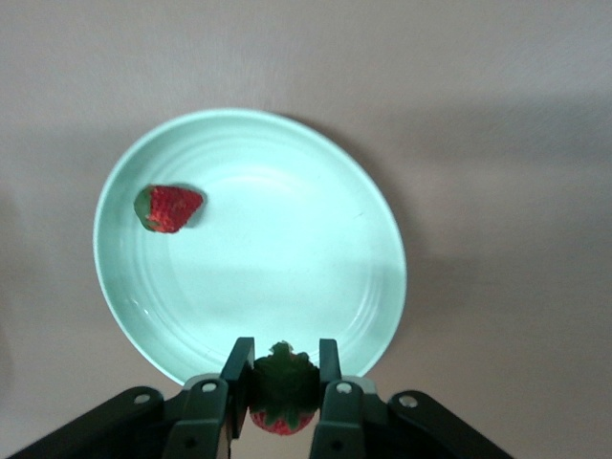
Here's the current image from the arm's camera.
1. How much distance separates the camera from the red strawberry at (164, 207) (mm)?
219 millimetres
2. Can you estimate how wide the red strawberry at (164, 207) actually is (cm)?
3.5 centimetres
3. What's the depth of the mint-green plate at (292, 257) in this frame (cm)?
24.0 centimetres
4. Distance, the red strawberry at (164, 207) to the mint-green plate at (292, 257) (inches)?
3.3 inches
